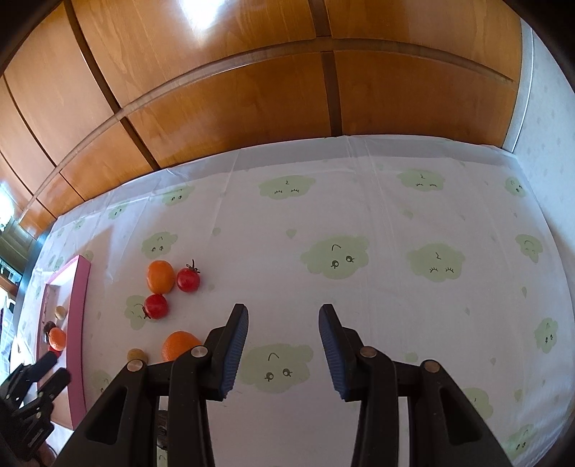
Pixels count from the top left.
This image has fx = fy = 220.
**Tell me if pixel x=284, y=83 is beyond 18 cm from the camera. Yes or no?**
Yes

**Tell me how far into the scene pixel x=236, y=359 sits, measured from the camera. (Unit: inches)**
About 3.4 in from the camera.

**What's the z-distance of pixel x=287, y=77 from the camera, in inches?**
That's 10.0 in.

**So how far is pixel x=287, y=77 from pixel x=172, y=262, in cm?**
The distance is about 30.9 cm.

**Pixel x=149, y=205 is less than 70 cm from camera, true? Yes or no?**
Yes

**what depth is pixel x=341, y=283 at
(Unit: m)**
Roughly 0.198 m.

